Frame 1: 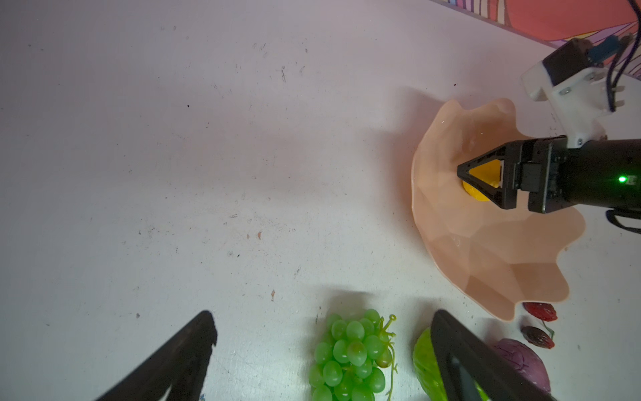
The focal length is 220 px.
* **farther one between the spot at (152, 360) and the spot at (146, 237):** spot at (146, 237)
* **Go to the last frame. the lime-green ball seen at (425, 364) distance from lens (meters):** 0.243
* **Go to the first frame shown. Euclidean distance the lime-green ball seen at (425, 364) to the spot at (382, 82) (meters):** 0.343
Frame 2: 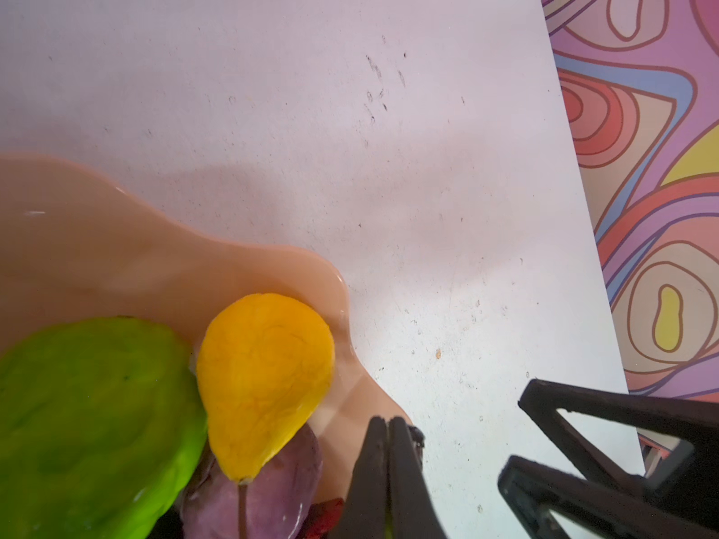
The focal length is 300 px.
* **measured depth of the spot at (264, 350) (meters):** 0.111
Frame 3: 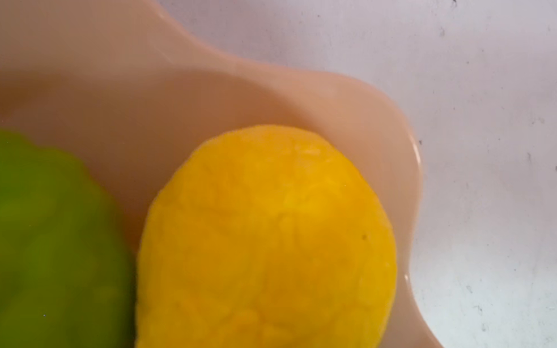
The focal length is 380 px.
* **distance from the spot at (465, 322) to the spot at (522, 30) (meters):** 0.169
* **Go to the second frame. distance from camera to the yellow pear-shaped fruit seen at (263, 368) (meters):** 0.109
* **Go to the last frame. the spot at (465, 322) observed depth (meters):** 0.177
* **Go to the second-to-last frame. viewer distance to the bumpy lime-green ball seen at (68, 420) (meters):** 0.092
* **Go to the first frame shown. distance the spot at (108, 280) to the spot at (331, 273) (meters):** 0.224
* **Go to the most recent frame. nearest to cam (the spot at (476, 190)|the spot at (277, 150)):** spot at (277, 150)
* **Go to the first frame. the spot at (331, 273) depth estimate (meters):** 0.269
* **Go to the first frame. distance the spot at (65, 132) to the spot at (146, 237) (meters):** 0.129
